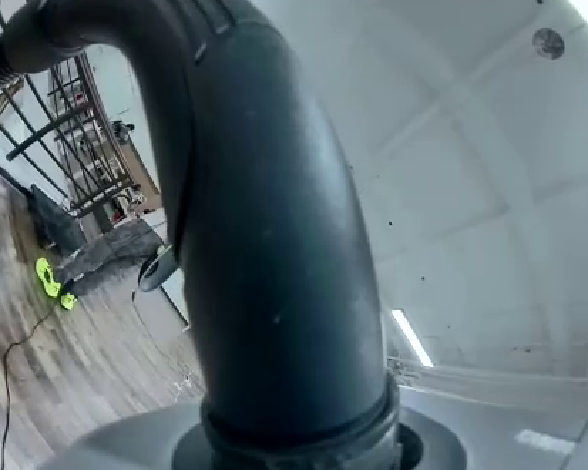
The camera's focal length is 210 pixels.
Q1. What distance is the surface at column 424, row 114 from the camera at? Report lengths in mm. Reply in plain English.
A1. In this image, the depth of the surface at column 424, row 114 is roughly 2174 millimeters.

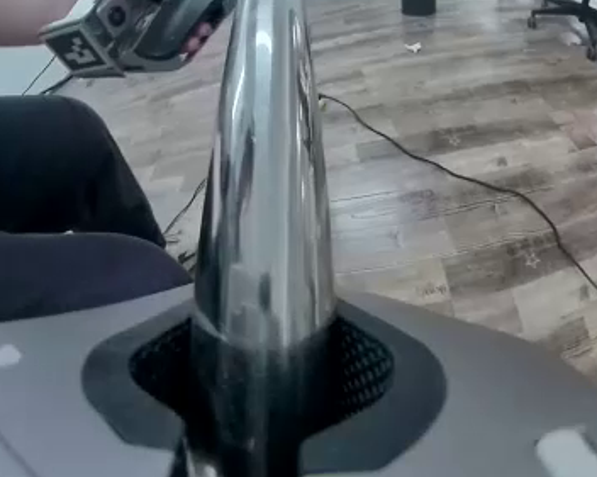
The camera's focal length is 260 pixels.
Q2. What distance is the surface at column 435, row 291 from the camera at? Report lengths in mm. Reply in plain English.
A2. In this image, the depth of the surface at column 435, row 291 is roughly 550 millimeters.

